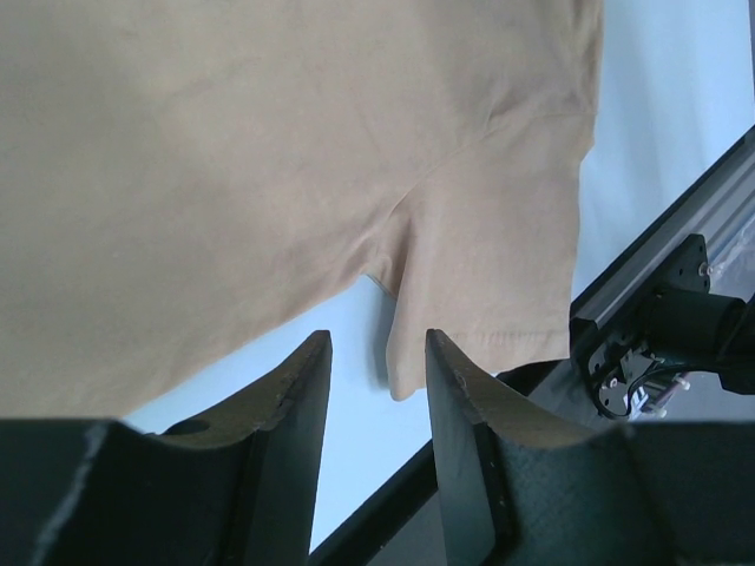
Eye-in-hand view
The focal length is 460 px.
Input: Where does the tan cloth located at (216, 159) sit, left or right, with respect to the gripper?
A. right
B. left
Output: B. left
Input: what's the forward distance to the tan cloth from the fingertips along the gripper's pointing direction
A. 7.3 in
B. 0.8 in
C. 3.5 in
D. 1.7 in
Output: C. 3.5 in
